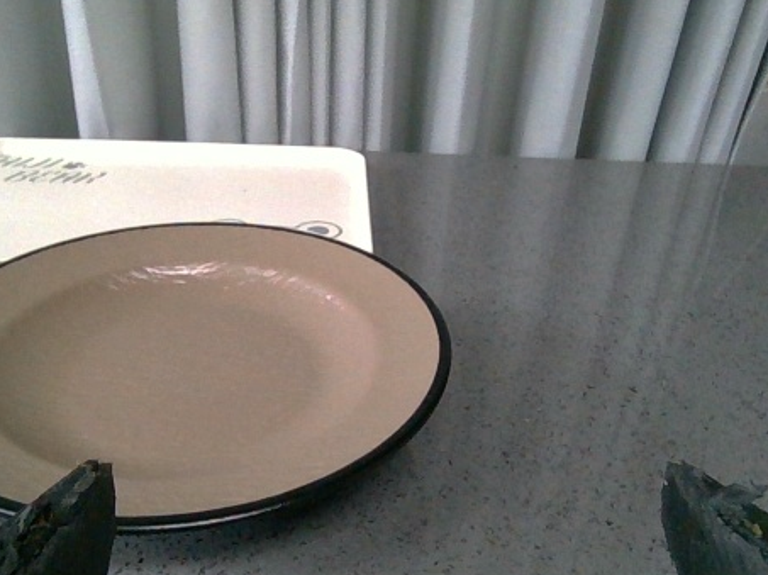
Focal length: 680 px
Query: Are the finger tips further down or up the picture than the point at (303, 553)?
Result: up
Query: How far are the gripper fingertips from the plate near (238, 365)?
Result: approx. 8.9 inches
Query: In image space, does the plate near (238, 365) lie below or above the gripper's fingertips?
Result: above
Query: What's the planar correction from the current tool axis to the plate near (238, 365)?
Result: left 1.9 inches and down 4.1 inches
